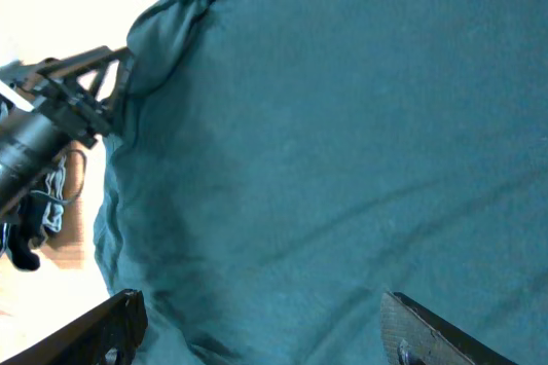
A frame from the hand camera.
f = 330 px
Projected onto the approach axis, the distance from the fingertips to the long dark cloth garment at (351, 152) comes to 181 millimetres.
